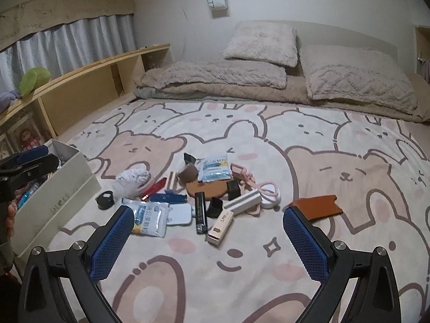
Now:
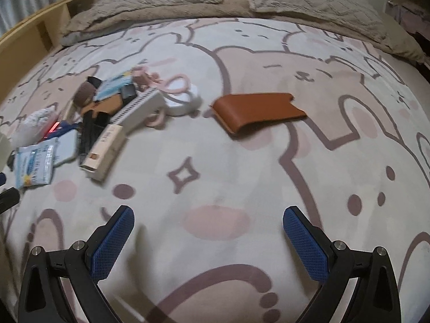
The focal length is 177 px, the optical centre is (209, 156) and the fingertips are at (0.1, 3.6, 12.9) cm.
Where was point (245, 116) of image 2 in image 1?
[308, 215]
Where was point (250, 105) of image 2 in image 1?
[311, 207]
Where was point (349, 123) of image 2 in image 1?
[370, 213]
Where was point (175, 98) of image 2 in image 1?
[267, 198]
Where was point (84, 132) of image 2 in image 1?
[200, 208]
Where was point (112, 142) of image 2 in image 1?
[228, 223]
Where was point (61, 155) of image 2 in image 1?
[175, 218]
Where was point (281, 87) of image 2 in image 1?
[329, 189]
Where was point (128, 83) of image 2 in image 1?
[229, 175]
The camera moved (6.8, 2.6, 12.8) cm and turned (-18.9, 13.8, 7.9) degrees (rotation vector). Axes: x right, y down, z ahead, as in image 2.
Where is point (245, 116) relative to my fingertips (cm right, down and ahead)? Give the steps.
Match in image 1: (308, 215)
Lens distortion: too large to triangulate
Estimated depth ≈ 16.9 cm
Right of the camera ≈ 3.5 cm
Down from the camera ≈ -4.0 cm
From the fingertips = (right, down, depth) - fingertips = (3.5, -4.0, 16.9) - (0.1, 3.6, 12.9) = (3.4, -7.6, 4.0) cm
Between the fingers? no
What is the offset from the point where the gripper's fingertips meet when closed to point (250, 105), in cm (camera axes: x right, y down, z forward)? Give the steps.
Match in image 1: (311, 207)
Lens distortion: too large to triangulate
Estimated depth ≈ 17.9 cm
Right of the camera ≈ 4.4 cm
Down from the camera ≈ -5.4 cm
From the fingertips = (right, down, depth) - fingertips = (4.4, -5.4, 17.9) - (0.1, 3.6, 12.9) = (4.3, -9.0, 5.0) cm
Between the fingers? no
